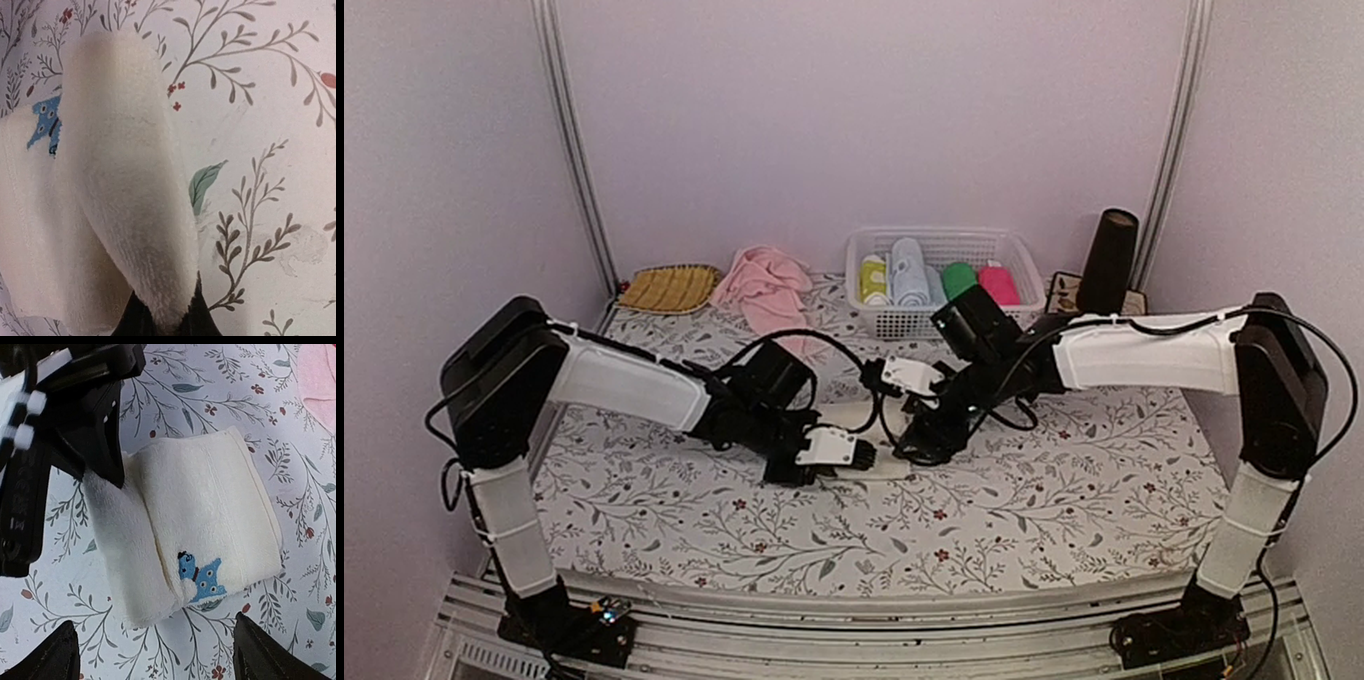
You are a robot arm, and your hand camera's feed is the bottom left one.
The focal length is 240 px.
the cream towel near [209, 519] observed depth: 18.9 centimetres.
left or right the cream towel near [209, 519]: Right.
